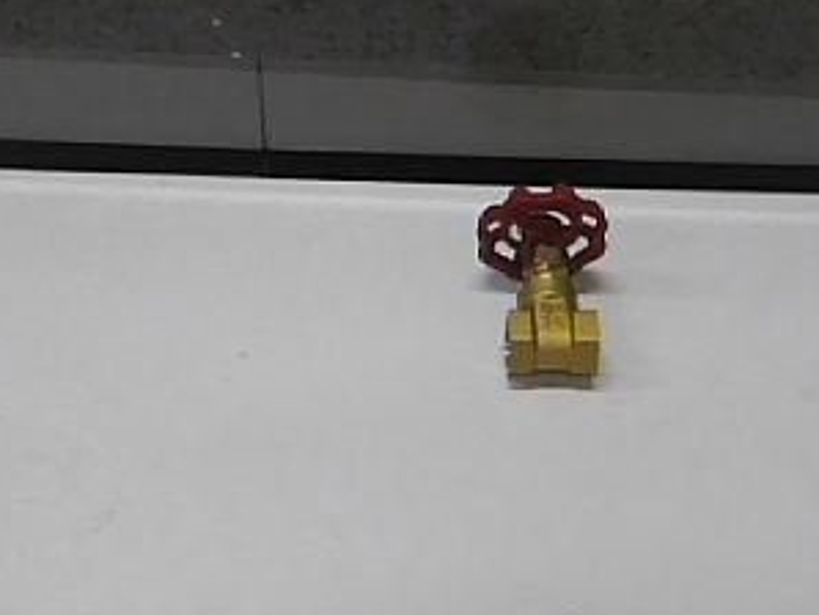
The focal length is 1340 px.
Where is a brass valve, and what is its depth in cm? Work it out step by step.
Position in the image: (542, 237)
Edges: (542, 190), (542, 380)
Span in the image = 380 - 190 = 190 px
True span: about 7.5 cm
Distance = focal length * true span / span in the image = 1340 * 7.5 / 190 = 52.9 cm
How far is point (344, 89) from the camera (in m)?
0.56
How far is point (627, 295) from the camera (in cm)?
54.8
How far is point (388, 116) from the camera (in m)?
0.58
